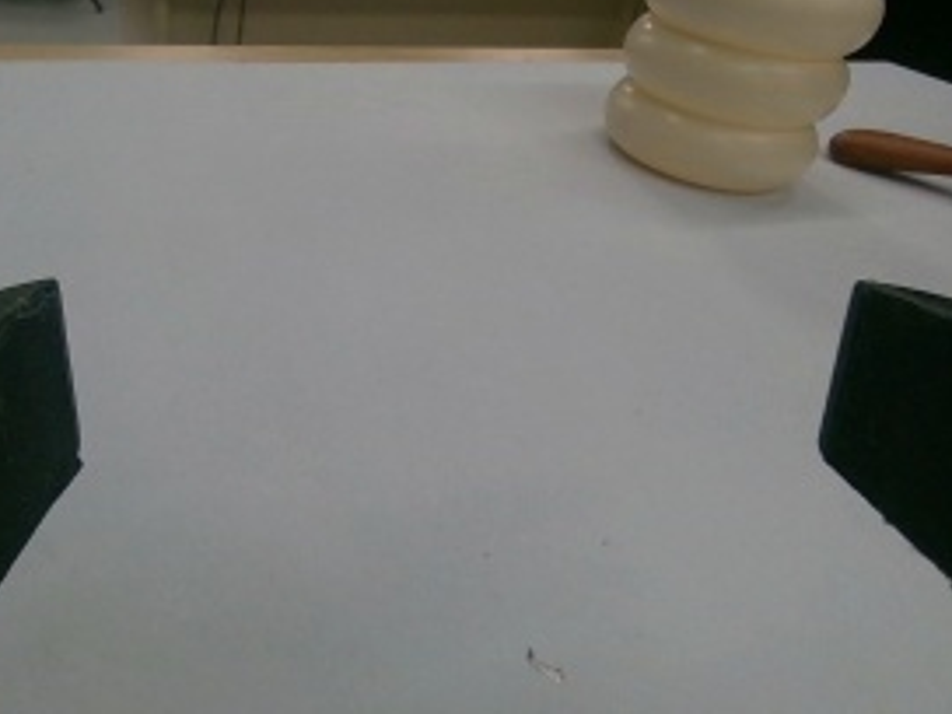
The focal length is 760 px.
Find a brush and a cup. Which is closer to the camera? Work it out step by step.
Brush: at (866, 148), depth ≈ 41.3 cm
Cup: at (750, 29), depth ≈ 32.3 cm
Depths: 32.3 < 41.3
Closer to the camera: cup
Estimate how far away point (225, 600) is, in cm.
15.0
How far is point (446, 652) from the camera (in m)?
0.145
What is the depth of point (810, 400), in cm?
23.0
